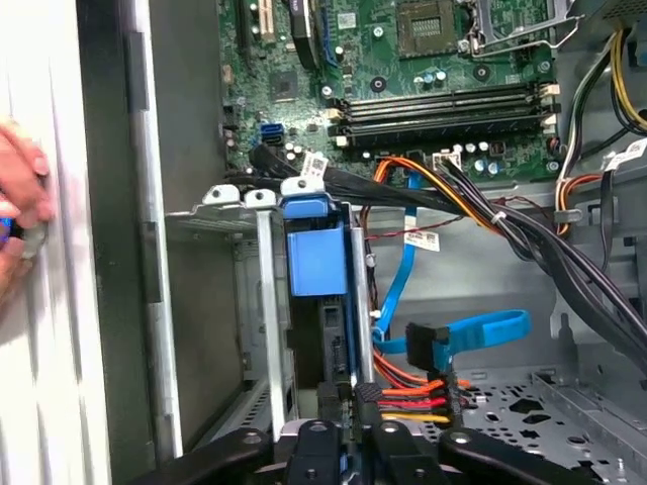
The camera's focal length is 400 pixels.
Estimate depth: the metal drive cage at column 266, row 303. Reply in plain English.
The metal drive cage at column 266, row 303 sits about 6.6 inches away.
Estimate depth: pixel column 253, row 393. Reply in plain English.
Pixel column 253, row 393 sits about 11.0 inches away.
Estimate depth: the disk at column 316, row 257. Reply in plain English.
The disk at column 316, row 257 sits about 6.4 inches away.
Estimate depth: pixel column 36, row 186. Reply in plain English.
Pixel column 36, row 186 sits about 13.0 inches away.
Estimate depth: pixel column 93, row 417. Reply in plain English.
Pixel column 93, row 417 sits about 13.5 inches away.
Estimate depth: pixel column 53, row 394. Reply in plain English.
Pixel column 53, row 394 sits about 13.6 inches away.
